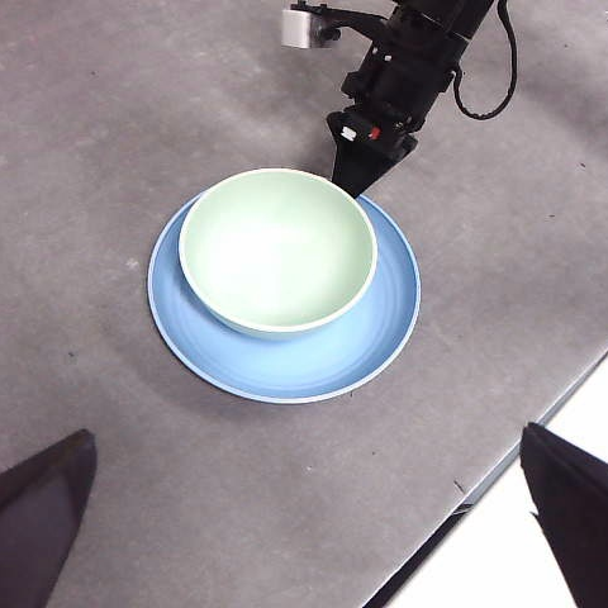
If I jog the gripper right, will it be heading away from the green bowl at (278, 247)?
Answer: yes
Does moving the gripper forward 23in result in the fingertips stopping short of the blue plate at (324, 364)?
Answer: no
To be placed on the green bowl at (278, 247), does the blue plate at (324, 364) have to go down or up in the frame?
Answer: up
